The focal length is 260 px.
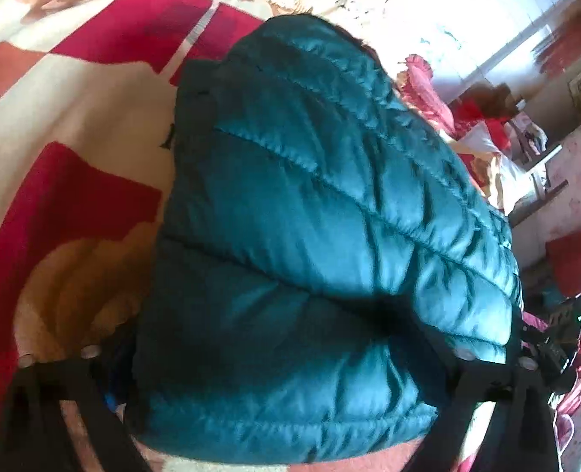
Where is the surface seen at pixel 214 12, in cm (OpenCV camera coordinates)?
(-10.7, -32.9, 27.2)

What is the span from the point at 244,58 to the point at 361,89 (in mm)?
64

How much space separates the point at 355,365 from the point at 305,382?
0.022 metres

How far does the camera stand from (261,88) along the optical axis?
0.313 feet

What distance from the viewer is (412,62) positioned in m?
0.870

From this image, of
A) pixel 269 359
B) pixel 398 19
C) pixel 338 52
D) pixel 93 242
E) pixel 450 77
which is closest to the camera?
pixel 269 359

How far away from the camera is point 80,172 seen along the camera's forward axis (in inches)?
4.22

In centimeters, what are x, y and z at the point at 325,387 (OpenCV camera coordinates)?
(1.2, 5.0, 7.7)

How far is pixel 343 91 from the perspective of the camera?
0.113 m

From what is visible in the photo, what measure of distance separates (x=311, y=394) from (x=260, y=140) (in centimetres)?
8.8

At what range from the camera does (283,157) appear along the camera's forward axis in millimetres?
89

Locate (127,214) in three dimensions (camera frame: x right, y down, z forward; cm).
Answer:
(-8.7, -1.1, 12.1)

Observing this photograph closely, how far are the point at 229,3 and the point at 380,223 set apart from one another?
1.631 ft

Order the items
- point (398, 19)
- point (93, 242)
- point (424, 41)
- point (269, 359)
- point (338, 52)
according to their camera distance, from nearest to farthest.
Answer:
point (269, 359) → point (93, 242) → point (338, 52) → point (398, 19) → point (424, 41)

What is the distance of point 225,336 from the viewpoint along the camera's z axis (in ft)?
0.232

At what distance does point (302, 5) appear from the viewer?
0.604 metres

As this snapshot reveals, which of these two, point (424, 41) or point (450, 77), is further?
point (450, 77)

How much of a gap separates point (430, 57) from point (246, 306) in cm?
133.3

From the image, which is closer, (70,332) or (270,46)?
(70,332)

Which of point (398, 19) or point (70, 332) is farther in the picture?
point (398, 19)

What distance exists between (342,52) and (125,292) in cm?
17.7

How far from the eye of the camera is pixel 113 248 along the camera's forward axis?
0.111 metres

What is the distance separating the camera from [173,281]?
75 mm
